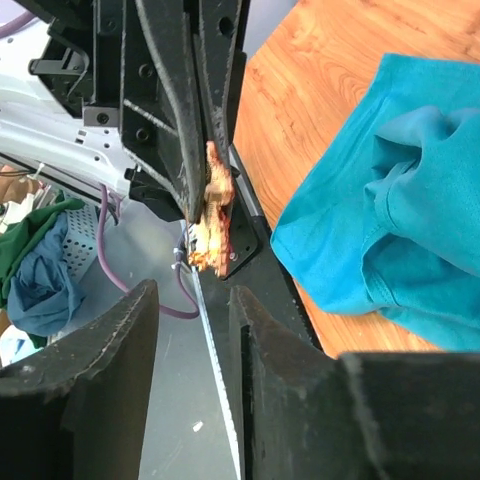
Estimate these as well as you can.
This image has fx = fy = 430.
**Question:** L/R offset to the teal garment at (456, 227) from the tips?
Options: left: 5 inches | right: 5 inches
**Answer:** right: 5 inches

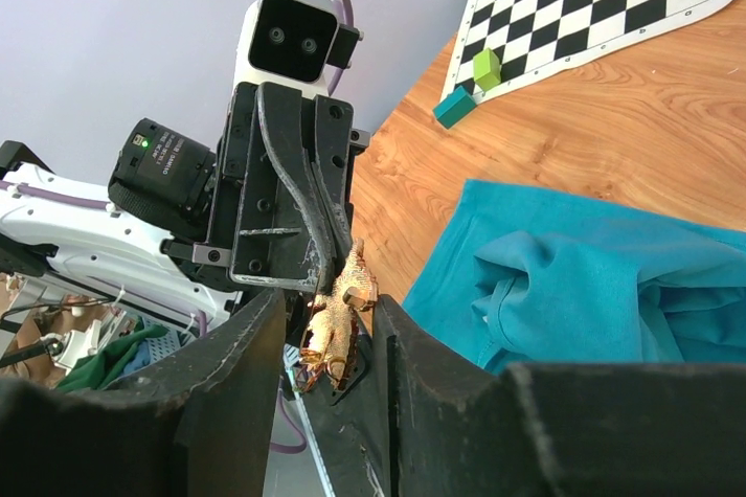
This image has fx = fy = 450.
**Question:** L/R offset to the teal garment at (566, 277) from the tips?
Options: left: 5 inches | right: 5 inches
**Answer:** right: 5 inches

